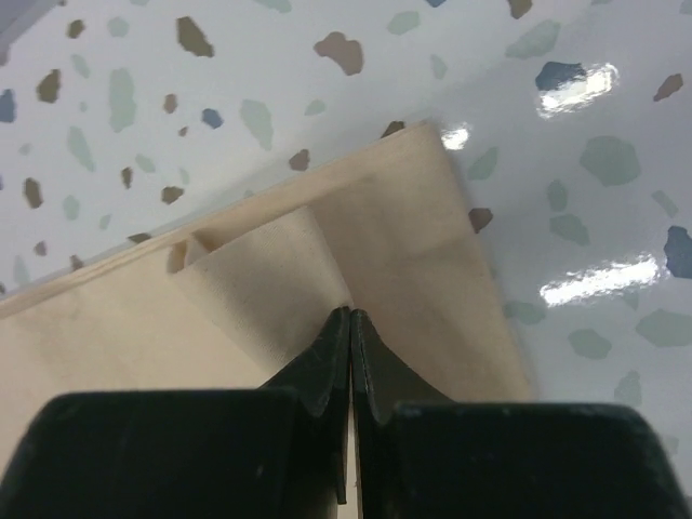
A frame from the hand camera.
* **viewer distance to the spot at (138, 216):** 20cm.
* **foreground pick, the spot at (252, 423) vs the spot at (108, 260):** The spot at (252, 423).
* **the spot at (493, 223) / the spot at (298, 257) distance:** 7cm.
* **estimated depth of the spot at (493, 223):** 16cm.
* **the spot at (36, 164) depth (from camera):** 21cm.
* **lens-to-spot at (642, 335) distance:** 15cm.
* **the spot at (298, 257) observed depth:** 16cm.
* **the spot at (252, 423) to the spot at (642, 335) straight line:** 17cm.
